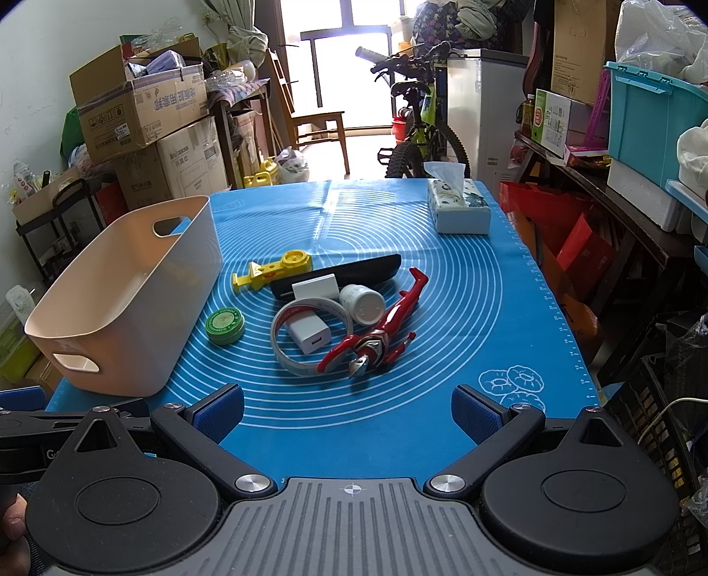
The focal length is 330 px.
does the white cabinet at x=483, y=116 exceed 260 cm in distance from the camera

no

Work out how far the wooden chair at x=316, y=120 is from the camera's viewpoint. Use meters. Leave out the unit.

1.792

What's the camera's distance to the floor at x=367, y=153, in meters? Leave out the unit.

2.391

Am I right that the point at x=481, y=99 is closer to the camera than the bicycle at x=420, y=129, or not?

no

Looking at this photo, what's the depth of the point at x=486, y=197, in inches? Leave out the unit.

24.2

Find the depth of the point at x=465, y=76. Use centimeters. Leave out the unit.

129.3

